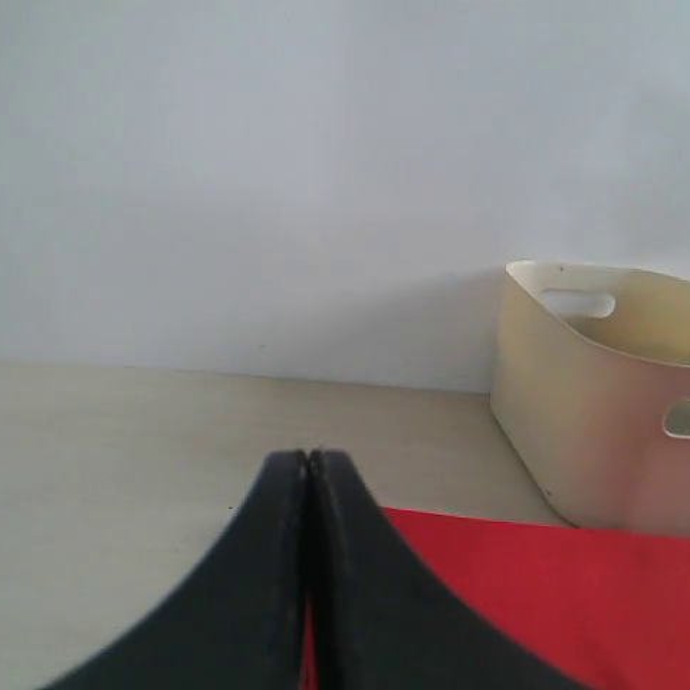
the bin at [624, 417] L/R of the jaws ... right
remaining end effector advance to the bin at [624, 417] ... 32 cm
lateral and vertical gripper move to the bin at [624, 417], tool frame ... 21 cm to the right, 16 cm down
